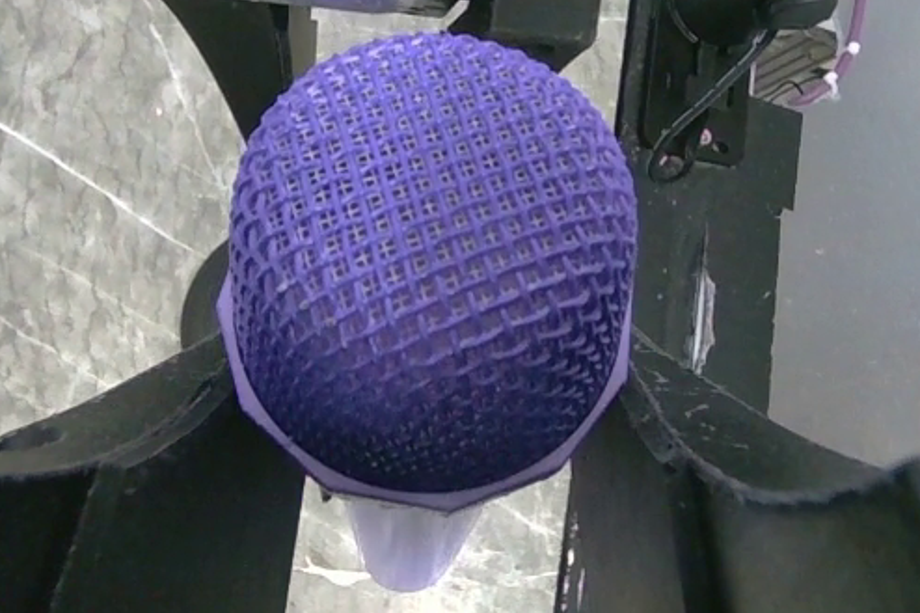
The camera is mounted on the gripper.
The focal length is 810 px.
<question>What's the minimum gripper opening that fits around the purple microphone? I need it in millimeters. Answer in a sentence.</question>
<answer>The purple microphone is roughly 51 mm across.</answer>
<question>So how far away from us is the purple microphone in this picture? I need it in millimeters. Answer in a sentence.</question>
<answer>The z-distance from the camera to the purple microphone is 79 mm.</answer>
